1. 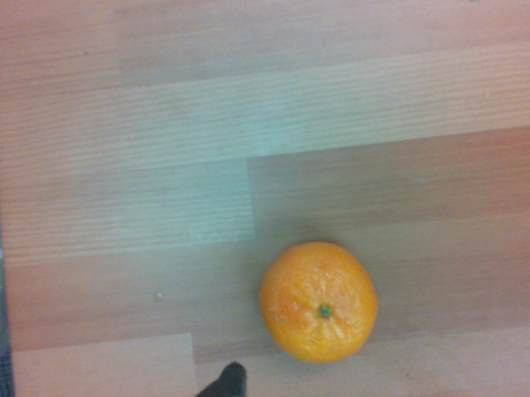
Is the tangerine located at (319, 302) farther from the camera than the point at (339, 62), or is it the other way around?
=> the point at (339, 62)
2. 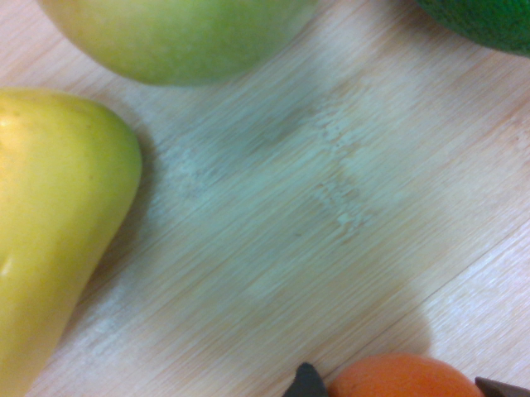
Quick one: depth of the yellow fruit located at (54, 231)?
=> 4 inches
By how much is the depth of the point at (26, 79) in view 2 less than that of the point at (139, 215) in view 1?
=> 5 inches
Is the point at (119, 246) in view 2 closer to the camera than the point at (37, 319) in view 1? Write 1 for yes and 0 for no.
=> 1
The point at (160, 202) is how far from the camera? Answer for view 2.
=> 5 inches
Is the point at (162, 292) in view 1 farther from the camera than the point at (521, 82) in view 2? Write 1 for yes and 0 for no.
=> 1
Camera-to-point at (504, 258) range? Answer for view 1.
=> 11 inches
